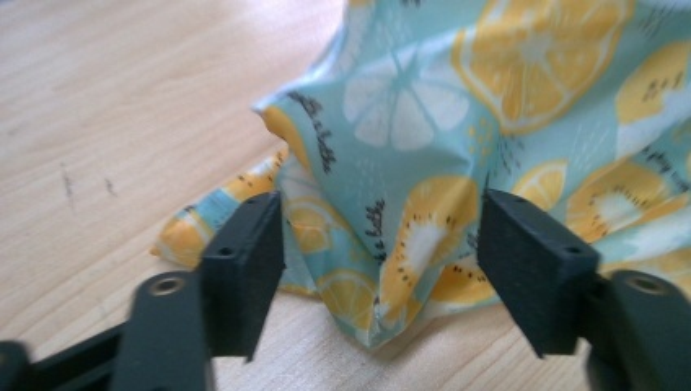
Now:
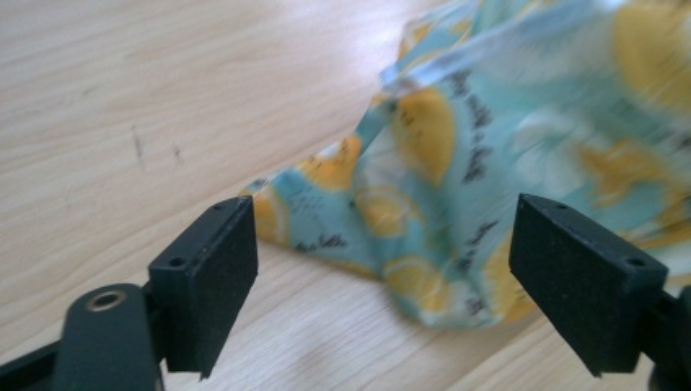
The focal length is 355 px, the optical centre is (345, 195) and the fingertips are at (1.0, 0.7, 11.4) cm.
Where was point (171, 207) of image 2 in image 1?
[104, 247]
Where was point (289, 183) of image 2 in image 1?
[217, 206]
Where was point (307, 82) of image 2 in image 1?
[245, 91]
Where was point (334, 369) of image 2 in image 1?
out of view
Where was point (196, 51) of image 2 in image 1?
[129, 73]
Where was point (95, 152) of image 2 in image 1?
[21, 196]
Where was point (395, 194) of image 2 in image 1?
[315, 204]
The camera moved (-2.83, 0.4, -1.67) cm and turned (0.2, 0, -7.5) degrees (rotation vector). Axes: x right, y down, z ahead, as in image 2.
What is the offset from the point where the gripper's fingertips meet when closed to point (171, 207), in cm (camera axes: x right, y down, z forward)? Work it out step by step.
Match in image 1: (104, 247)
Lens distortion: small
With the camera's turn undone = (104, 247) rotated by (-0.2, 0, 7.5) degrees = (99, 216)
Shift in x = 99 - 171 = -72 px
Pixels from centre = 99 - 345 = -246 px
Depth = (focal length × move right - pixels from centre × move ahead) / shift = (355 × (-2.83) - (-246) × (-1.67)) / (-72) = (-1004.65 - 410.82) / (-72) = -1415.47 / (-72) = 19.7 cm
Right of the camera = (x - centre x) × depth / focal length = (171 - 345) × 19.7 / 355 = -9.7 cm
Down from the camera = (y - centre y) × depth / focal length = (207 - 195) × 19.7 / 355 = 0.7 cm
From the fingertips = (right, down, depth) - fingertips = (-9.7, 0.7, 19.7) - (1.0, 0.7, 11.4) = (-10.7, 0.0, 8.3) cm
Between the fingers? no
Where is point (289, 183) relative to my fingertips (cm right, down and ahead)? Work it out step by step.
Match in image 1: (217, 206)
Lens distortion: small
With the camera's turn undone = (217, 206) rotated by (-0.2, 0, 7.5) degrees = (217, 190)
Shift in x = 217 - 289 = -72 px
Pixels from centre = 217 - 345 = -128 px
Depth = (focal length × move right - pixels from centre × move ahead) / shift = (355 × (-2.83) - (-128) × (-1.67)) / (-72) = (-1004.65 - 213.76) / (-72) = -1218.41 / (-72) = 16.9 cm
Right of the camera = (x - centre x) × depth / focal length = (289 - 345) × 16.9 / 355 = -2.7 cm
Down from the camera = (y - centre y) × depth / focal length = (183 - 195) × 16.9 / 355 = -0.6 cm
From the fingertips = (right, down, depth) - fingertips = (-2.7, -0.6, 16.9) - (1.0, 0.7, 11.4) = (-3.7, -1.3, 5.5) cm
Between the fingers? no
